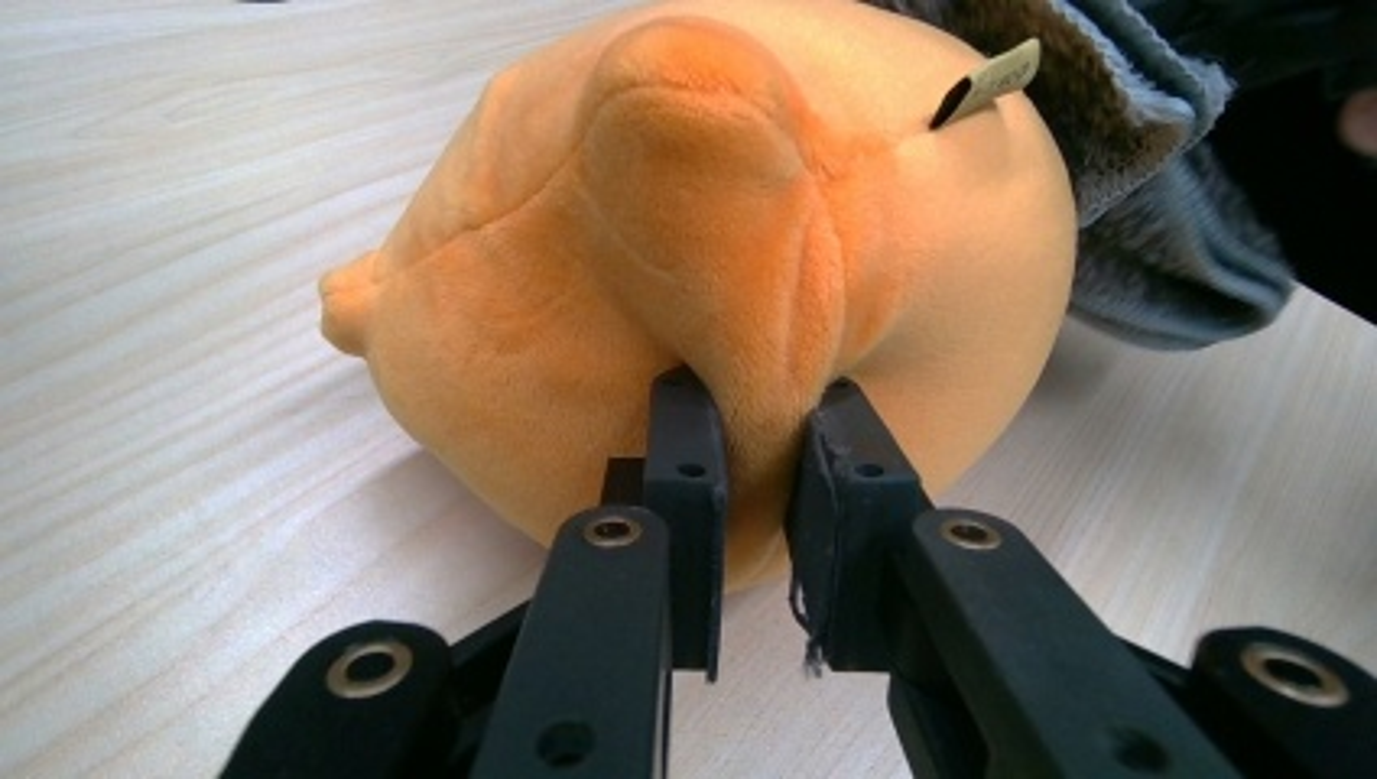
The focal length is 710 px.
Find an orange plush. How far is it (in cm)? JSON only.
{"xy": [699, 206], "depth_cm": 8.6}
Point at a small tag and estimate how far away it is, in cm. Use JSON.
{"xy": [1001, 76], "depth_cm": 9.8}
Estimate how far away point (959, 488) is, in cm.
19.6
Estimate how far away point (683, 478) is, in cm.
7.8
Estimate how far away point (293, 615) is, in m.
0.142
